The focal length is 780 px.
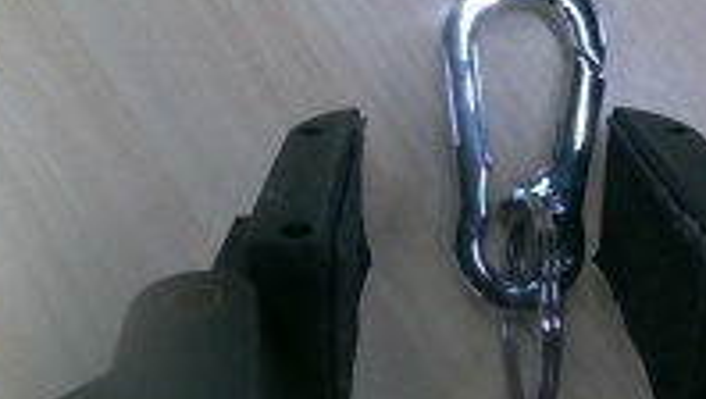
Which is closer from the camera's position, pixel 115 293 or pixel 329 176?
pixel 329 176

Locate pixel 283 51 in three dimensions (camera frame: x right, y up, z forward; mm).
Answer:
(-10, 23, 118)

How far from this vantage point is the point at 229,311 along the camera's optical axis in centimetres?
7.0

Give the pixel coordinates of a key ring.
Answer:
(533, 347)

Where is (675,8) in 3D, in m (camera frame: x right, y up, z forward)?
(0.048, 0.029, 0.111)

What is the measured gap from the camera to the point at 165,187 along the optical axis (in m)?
0.122

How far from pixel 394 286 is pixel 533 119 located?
3.3 cm

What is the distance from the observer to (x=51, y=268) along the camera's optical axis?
0.125m

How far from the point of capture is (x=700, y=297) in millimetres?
70

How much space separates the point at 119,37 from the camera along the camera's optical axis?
0.120 meters

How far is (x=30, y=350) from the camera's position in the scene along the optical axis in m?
0.126

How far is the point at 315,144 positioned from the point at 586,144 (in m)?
0.046

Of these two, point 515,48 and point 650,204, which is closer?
point 650,204

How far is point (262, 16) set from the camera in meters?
0.117

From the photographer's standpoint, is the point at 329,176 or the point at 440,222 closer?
the point at 329,176

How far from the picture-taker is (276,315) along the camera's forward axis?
74mm

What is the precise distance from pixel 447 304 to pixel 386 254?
0.039 ft

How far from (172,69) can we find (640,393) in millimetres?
86

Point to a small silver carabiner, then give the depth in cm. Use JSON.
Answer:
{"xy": [522, 115], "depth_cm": 11.5}
